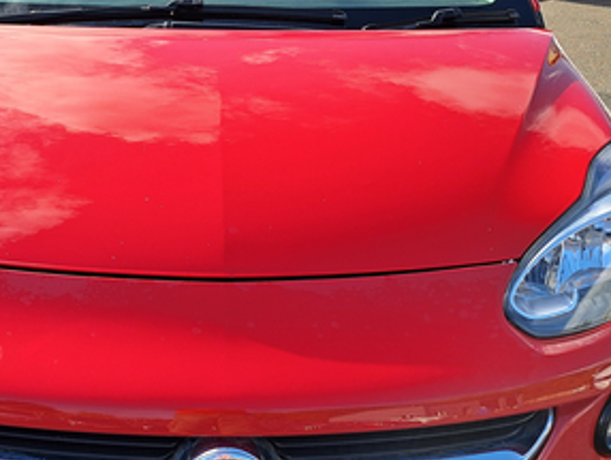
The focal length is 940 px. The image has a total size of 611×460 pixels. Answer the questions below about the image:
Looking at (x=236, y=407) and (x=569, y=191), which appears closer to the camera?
(x=236, y=407)

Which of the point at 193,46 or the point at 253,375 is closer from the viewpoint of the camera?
the point at 253,375

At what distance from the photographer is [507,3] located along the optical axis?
2349mm

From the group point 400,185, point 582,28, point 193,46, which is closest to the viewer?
point 400,185

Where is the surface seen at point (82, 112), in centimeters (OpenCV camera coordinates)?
(-41, -22, 171)

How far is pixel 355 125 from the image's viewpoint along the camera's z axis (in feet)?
5.72

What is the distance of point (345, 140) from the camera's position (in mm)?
1699

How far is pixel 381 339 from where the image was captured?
1.36 metres

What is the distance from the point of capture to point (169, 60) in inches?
75.4

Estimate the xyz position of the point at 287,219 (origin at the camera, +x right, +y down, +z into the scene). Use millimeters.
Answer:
(-30, -17, 1496)

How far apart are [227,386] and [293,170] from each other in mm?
453

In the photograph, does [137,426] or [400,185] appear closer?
[137,426]

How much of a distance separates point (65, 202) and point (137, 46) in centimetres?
60

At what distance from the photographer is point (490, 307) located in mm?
1437

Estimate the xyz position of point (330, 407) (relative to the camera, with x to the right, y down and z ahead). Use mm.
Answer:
(32, 244, 1305)

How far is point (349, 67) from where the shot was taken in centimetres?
195

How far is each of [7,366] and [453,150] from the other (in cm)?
86

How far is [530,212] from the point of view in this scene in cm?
160

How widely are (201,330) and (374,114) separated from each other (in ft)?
2.08

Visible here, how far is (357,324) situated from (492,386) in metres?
0.21

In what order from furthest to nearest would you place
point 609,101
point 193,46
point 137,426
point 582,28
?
point 582,28, point 609,101, point 193,46, point 137,426

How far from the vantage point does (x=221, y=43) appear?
201cm

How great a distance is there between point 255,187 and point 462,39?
0.81m
